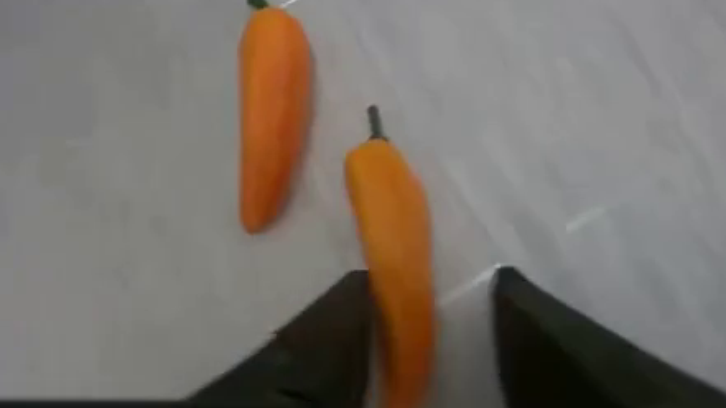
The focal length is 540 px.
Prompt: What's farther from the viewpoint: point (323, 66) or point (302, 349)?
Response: point (323, 66)

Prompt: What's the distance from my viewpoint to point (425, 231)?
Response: 10.0 cm

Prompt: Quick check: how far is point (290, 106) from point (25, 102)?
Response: 7.1 cm

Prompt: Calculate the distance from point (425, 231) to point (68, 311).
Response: 7.7 cm

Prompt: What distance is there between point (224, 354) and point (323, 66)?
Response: 6.5 cm

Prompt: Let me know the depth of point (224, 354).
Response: 10.5 cm

